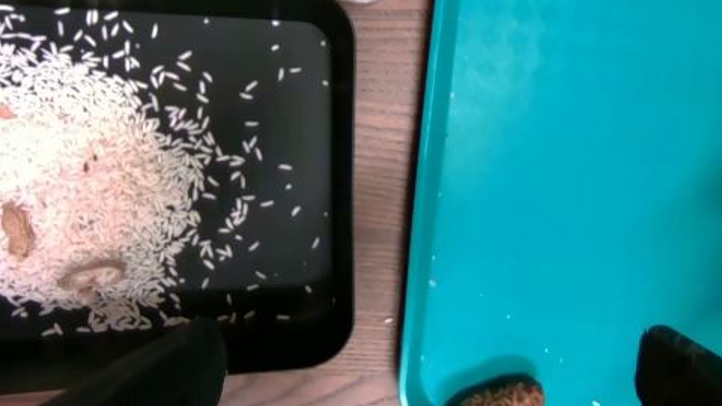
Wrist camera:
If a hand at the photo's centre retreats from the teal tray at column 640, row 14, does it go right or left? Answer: Left
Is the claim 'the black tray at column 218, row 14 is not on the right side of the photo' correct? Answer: Yes
